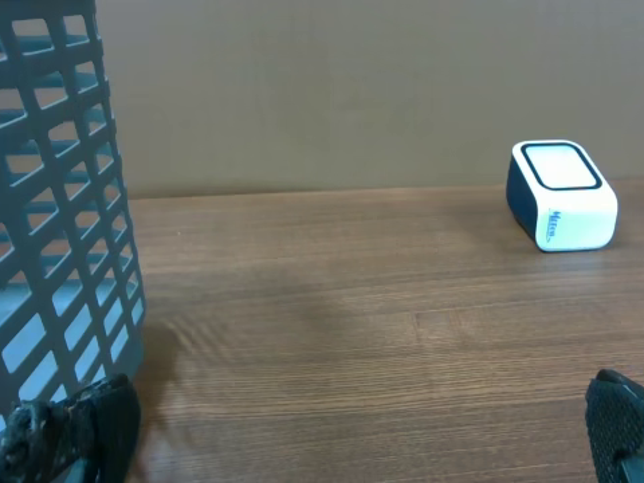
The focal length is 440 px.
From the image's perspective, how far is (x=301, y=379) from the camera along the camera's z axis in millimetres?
324

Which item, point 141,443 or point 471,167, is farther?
point 471,167

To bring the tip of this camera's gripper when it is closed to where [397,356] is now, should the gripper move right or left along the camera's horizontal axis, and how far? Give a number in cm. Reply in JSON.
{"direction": "right", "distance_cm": 5.1}

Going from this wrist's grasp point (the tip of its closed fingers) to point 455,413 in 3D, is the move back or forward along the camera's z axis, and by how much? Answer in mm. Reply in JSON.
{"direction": "forward", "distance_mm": 190}

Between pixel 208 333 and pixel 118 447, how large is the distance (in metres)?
0.293

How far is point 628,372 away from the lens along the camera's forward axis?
11.77 inches

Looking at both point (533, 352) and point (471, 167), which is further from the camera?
point (471, 167)

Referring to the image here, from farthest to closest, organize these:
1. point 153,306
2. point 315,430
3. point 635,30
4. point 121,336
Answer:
1. point 635,30
2. point 153,306
3. point 121,336
4. point 315,430

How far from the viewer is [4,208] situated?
190 mm

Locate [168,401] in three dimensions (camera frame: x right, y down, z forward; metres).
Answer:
(-0.106, 0.112, 0.316)

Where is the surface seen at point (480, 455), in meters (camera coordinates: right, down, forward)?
(0.098, 0.131, 0.257)

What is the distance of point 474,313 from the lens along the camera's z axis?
0.372 m

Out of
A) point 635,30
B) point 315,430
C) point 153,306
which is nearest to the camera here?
point 315,430

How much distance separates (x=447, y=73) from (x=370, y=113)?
0.111 m

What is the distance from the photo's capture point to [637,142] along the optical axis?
1.913 ft

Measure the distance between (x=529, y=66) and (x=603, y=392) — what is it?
568mm

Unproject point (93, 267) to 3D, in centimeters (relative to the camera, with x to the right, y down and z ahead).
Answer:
(-14.8, 1.7, 30.0)

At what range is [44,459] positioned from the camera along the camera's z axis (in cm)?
7.3

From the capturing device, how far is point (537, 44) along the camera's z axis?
0.526 m

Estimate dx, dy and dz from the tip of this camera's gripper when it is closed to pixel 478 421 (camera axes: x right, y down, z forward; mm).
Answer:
(94, 85, 183)

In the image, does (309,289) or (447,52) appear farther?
(447,52)

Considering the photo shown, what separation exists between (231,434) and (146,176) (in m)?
0.451

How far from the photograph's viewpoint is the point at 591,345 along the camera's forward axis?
0.326m

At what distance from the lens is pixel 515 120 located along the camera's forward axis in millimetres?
574

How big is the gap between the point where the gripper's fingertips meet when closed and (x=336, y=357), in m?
0.252

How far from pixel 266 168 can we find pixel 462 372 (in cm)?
40.9

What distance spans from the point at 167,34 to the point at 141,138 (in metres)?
0.142
